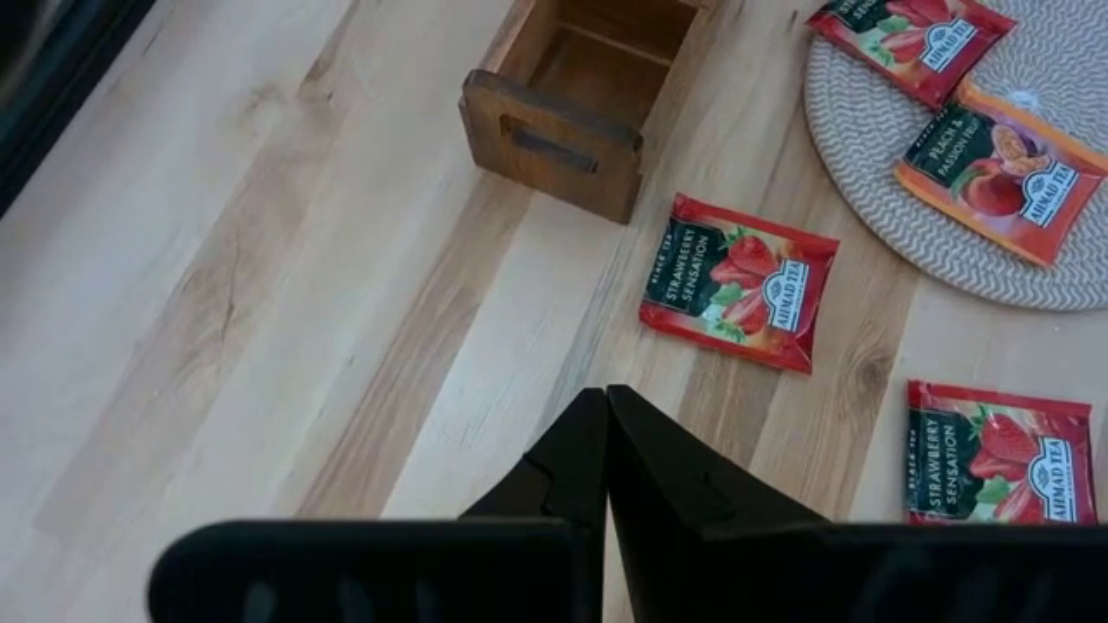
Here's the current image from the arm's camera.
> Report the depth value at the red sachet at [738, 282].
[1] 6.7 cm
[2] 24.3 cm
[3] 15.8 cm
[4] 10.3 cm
[2] 24.3 cm
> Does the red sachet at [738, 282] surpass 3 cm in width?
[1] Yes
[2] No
[1] Yes
